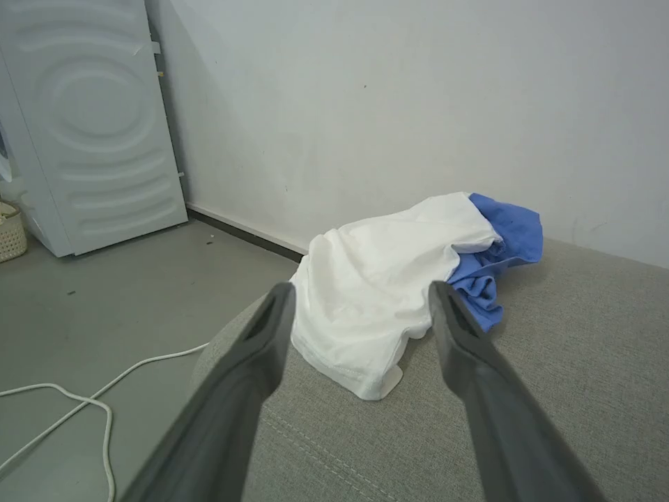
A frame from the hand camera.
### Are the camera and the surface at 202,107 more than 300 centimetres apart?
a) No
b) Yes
a) No

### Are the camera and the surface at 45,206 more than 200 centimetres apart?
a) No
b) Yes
a) No

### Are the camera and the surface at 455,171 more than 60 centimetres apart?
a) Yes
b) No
a) Yes

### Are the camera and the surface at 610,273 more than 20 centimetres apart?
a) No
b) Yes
b) Yes

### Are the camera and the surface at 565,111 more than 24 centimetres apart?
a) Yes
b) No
a) Yes

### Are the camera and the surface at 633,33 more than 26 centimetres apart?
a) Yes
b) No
a) Yes

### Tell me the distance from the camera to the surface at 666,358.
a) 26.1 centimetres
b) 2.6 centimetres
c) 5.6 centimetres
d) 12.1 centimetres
a) 26.1 centimetres

